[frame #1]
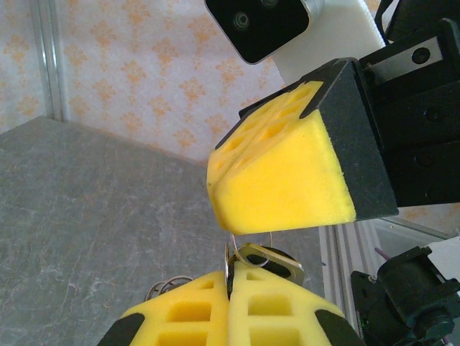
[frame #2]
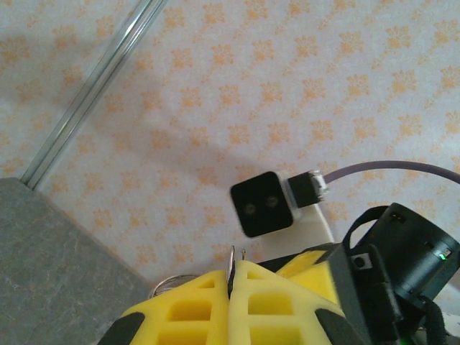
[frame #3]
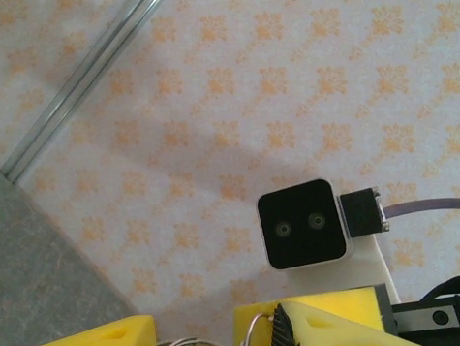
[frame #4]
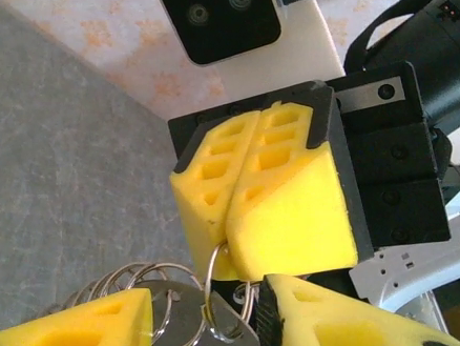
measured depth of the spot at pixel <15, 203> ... 42.0 cm
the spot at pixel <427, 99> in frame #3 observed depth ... 62.0 cm
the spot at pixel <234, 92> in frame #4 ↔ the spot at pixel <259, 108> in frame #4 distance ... 2.3 cm
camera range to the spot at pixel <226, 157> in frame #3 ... 67.9 cm
